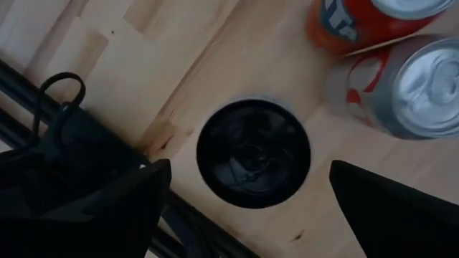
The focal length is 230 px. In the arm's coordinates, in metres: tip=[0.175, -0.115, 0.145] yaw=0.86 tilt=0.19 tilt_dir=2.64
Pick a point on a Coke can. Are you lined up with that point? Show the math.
Coke can: at (392, 85)
Going straight down, the gripper lands at: (251, 164)
Error right in the picture ≈ 0.085 m
Error up in the picture ≈ 0.040 m
Picture right, in the arm's axes = (cos(yaw), sin(yaw)) = (cos(0.86), sin(0.86)) = (0.652, 0.758)
Picture up, in the arm's axes = (-sin(yaw), cos(yaw)) = (-0.758, 0.652)
Move = error right × picture right + error up × picture up = 0.085 × (0.652, 0.758) + 0.040 × (-0.758, 0.652) = (0.025, 0.091) m
New position = tip + move = (0.175, -0.115) + (0.025, 0.091) = (0.200, -0.024) m
Length of the move = √(0.025² + 0.091²) = 0.094 m
Lined up (within 0.02 m)? 0.094 ≥ 0.02, so no
